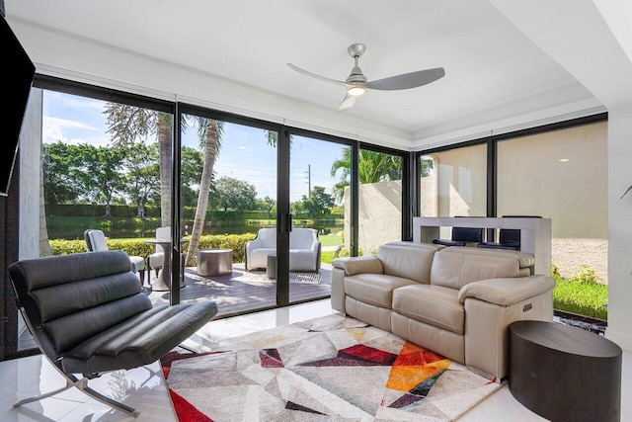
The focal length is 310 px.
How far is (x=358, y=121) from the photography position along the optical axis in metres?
4.70

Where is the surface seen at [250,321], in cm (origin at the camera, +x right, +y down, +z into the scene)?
(-71, 120, 336)

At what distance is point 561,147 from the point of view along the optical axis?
3.70m

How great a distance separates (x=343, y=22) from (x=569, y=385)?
2777mm

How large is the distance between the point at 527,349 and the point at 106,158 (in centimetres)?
366

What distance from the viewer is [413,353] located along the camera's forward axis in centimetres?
255

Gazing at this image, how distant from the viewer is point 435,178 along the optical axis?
5.16 meters

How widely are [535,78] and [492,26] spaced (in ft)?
4.50

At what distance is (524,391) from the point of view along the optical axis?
1876 millimetres

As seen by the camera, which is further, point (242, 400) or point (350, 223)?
point (350, 223)

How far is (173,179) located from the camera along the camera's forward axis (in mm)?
3197

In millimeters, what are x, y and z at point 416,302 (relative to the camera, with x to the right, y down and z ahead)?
(844, 774, 2609)

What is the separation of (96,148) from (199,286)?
5.54ft

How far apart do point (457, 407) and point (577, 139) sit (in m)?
3.41

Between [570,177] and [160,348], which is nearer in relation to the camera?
[160,348]

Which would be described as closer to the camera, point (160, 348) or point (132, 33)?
point (160, 348)

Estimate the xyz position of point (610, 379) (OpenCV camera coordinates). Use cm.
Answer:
(158, 91, 167)

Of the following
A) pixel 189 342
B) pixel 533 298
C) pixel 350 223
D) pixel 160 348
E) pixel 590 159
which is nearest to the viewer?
pixel 160 348

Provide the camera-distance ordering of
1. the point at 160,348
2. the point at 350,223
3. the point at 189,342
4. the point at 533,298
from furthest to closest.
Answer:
the point at 350,223
the point at 189,342
the point at 533,298
the point at 160,348

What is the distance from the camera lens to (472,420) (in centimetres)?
175

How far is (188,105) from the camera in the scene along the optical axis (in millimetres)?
3268

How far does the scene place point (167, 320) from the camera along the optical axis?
2119 mm

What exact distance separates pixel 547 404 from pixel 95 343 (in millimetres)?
2614
